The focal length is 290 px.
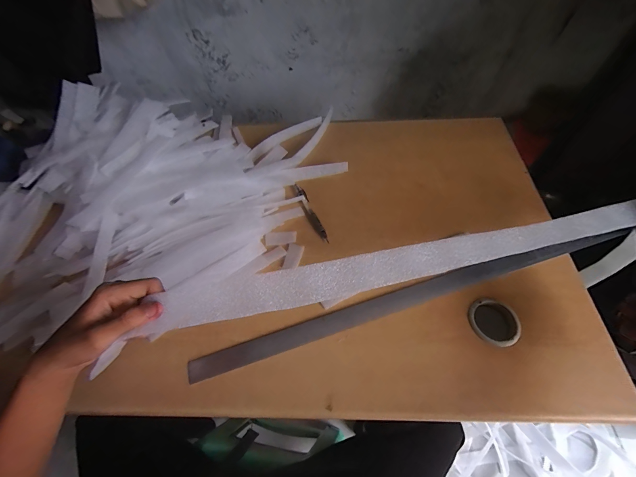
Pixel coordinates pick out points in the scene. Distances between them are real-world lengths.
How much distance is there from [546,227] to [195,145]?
565mm

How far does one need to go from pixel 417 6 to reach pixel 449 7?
4.22 inches

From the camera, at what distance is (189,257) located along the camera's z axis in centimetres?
44.0

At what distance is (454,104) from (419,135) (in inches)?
30.89

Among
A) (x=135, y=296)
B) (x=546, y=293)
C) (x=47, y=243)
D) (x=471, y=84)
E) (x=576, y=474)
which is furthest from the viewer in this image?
(x=471, y=84)

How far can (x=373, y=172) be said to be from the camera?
58.8cm

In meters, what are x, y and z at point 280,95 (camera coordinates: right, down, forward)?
(-0.160, -0.608, 1.215)

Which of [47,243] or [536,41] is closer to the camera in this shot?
[47,243]

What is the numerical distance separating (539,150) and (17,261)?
1.43m

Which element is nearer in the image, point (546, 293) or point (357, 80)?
point (546, 293)

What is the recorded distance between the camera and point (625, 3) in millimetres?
749

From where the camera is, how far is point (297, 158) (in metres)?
0.57

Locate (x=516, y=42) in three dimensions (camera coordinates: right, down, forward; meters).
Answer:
(0.708, -0.701, 1.020)

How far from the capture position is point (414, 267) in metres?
0.32

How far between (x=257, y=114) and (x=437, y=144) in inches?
35.66

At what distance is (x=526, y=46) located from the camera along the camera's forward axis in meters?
1.00

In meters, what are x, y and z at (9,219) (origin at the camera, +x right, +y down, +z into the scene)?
(-0.500, -0.031, 0.463)

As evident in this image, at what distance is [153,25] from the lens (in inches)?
36.05

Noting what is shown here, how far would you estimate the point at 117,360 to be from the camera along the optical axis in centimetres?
38.9

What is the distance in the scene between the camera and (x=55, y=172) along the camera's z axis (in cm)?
47.3

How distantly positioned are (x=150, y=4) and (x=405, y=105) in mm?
982

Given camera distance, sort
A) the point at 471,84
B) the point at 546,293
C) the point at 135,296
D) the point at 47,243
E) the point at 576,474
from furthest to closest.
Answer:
the point at 471,84
the point at 576,474
the point at 47,243
the point at 546,293
the point at 135,296
